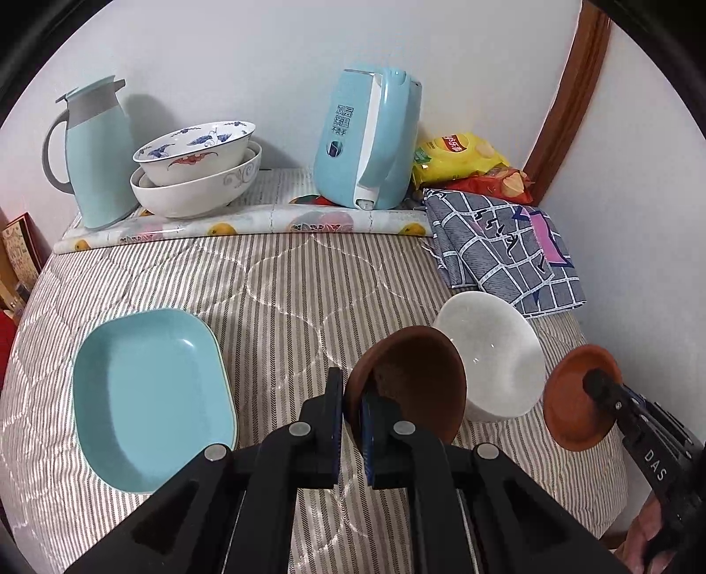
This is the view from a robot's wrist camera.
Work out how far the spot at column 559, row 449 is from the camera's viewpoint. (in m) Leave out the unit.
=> 0.210
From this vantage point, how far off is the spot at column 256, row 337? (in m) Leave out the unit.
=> 0.240
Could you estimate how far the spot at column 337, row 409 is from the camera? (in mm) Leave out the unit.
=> 90
